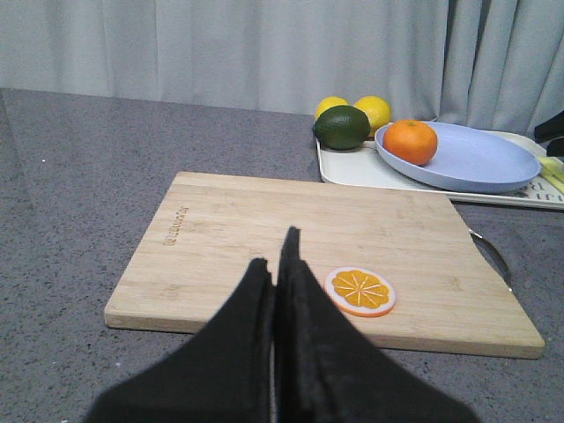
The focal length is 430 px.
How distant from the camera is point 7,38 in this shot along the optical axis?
769mm

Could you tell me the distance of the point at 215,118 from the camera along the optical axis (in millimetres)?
767

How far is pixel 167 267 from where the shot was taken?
0.366 m

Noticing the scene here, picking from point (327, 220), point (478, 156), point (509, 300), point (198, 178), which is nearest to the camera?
point (509, 300)

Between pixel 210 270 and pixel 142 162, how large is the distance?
0.893 feet

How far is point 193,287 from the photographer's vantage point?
0.347m

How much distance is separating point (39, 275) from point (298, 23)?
578 mm

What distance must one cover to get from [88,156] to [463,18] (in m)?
0.636

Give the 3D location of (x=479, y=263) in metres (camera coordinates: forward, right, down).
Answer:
(0.409, 0.185, 0.068)

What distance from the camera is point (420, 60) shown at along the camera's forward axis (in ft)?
2.557

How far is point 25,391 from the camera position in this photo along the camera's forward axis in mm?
273

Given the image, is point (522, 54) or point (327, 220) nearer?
point (327, 220)

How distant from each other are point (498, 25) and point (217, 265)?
66.7 centimetres

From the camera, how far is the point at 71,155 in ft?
1.918

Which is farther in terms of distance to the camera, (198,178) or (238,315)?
(198,178)

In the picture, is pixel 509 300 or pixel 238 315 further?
pixel 509 300

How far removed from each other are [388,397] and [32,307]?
0.349 meters

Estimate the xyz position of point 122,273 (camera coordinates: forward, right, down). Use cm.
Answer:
(35.5, -13.1, 6.7)

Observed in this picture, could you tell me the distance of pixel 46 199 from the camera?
1.572 feet

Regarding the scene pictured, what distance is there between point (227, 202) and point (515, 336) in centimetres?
29.2

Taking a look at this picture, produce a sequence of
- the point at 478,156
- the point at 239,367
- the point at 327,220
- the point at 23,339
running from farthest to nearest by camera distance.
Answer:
the point at 478,156
the point at 327,220
the point at 23,339
the point at 239,367

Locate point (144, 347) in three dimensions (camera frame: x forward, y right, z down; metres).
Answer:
(0.311, -0.099, 0.111)

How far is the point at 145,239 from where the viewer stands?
0.399 meters
